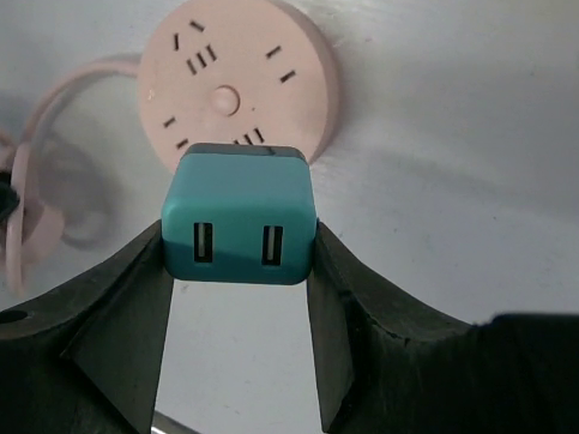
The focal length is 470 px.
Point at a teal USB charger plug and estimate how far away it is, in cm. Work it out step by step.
Pixel: (240, 211)
Edge pixels: (163, 210), (315, 217)
Apparent size = √((315 − 163)² + (217 − 210)²) = 152 px
Real size ≈ 3.9 cm
Distance = focal length × real size / apparent size = 470 × 3.9 / 152 = 12.1 cm
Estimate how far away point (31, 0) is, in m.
0.28
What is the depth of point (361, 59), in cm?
22.7
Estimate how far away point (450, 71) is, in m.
0.21
